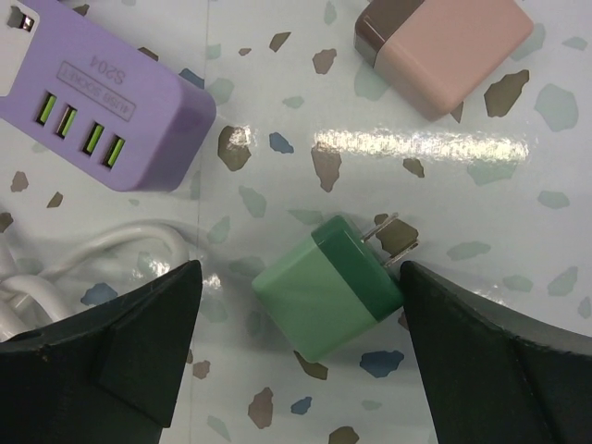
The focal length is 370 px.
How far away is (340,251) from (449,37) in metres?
0.08

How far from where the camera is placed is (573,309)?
0.475 feet

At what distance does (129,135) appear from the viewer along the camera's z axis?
0.13 m

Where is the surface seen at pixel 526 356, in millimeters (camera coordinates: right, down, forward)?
(41, 24, 66)

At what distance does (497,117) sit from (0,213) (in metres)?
0.23

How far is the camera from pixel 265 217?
15.8 centimetres

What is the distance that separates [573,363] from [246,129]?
0.14 metres

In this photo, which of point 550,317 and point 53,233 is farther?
point 53,233

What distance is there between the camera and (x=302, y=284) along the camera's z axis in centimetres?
14.1

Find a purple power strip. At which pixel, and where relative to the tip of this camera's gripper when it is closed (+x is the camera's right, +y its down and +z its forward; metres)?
(103, 111), offset (-0.071, -0.060, -0.019)

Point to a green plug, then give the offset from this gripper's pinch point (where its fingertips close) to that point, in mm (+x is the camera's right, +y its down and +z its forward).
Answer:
(324, 291), offset (9, 7, -10)

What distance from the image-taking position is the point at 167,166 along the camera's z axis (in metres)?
0.14

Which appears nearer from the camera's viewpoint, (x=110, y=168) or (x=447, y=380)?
(x=447, y=380)

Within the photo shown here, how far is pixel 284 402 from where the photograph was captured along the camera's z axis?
0.546 ft

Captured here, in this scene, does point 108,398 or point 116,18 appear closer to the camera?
point 108,398

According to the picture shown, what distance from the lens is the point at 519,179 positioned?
5.60 inches

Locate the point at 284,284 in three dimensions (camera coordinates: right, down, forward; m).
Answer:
(-0.007, 0.022, 0.142)

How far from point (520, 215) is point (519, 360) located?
93mm

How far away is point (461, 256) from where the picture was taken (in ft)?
0.49
